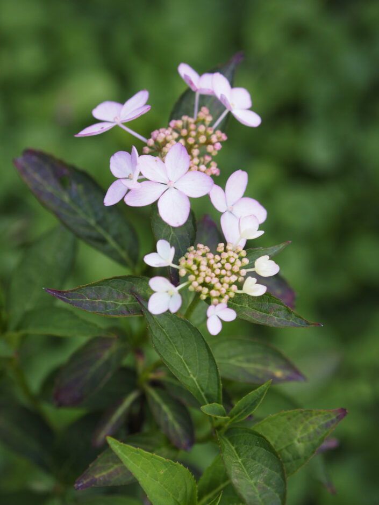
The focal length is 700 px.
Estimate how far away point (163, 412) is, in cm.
22.3
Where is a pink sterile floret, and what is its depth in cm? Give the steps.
Position in the image: (116, 113)
Opposite edges: (74, 135), (148, 96)
Apparent size = √((148 − 74)² + (135 − 96)²) = 84 px
Physical size ≈ 2.6 cm
Distance from the camera = focal length × physical size ÷ apparent size = 700 × 2.6 ÷ 84 = 21.7 cm
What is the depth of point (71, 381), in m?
0.232
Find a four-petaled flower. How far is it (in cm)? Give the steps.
Position in the image: (170, 185)
Opposite edges: (126, 201), (204, 173)
Apparent size = √((204 − 126)² + (201 − 173)²) = 83 px
Physical size ≈ 2.3 cm
Distance from the camera = focal length × physical size ÷ apparent size = 700 × 2.3 ÷ 83 = 19.4 cm
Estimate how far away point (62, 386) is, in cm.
23.1
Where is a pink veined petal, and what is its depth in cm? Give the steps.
Position in the image: (144, 194)
Opposite edges: (125, 202), (165, 185)
Apparent size = √((165 − 125)² + (202 − 185)²) = 43 px
Physical size ≈ 1.2 cm
Distance from the camera = focal length × physical size ÷ apparent size = 700 × 1.2 ÷ 43 = 19.5 cm
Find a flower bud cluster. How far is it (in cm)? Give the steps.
Position in the image: (190, 140)
Opposite edges: (151, 134), (220, 146)
Apparent size = √((220 − 151)² + (146 − 134)²) = 70 px
Physical size ≈ 2.2 cm
Distance from the camera = focal length × physical size ÷ apparent size = 700 × 2.2 ÷ 70 = 22.0 cm
